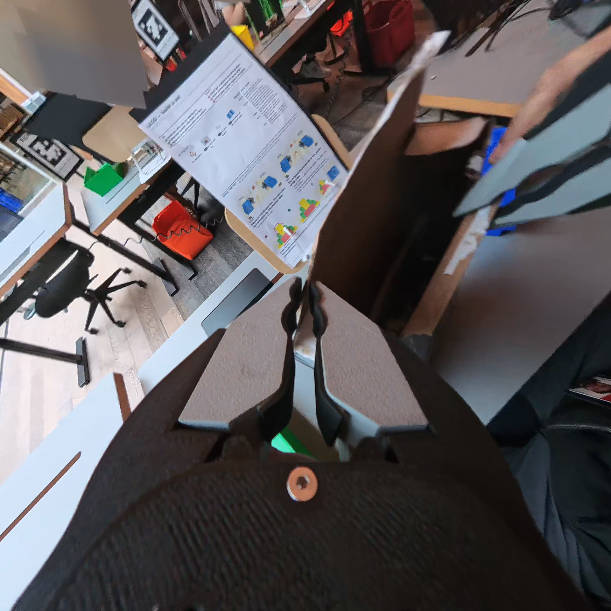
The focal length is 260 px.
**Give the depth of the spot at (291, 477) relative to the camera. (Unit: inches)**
2.0 inches

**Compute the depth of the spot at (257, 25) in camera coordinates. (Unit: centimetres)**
153.5 centimetres

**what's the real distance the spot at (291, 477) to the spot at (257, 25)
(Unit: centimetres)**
228.1 centimetres

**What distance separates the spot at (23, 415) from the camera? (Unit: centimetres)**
229.7 centimetres

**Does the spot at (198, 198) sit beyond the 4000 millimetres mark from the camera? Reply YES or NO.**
NO

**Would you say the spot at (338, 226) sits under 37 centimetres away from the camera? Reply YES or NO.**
YES

